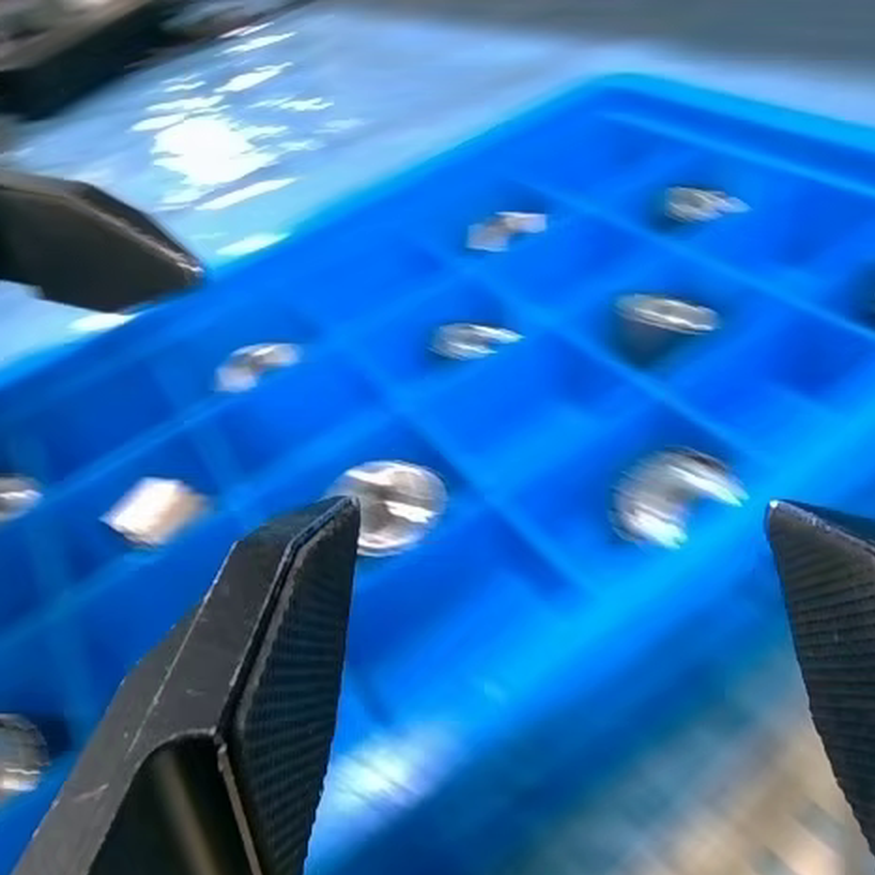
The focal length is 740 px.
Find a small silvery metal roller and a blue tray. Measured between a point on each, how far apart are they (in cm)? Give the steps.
Small silvery metal roller: at (658, 492), depth ≈ 17.7 cm
Blue tray: at (562, 639), depth ≈ 12.0 cm
Gap across the image ≈ 3.6 cm
Depth gap = 17.7 - 12.0 = 5.7 cm
Total distance = √(gap across the image² + depth gap²) = √(3.6² + 5.7²) = 6.7 cm
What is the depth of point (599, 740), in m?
0.140
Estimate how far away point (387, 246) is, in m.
0.269
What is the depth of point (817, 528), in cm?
9.0
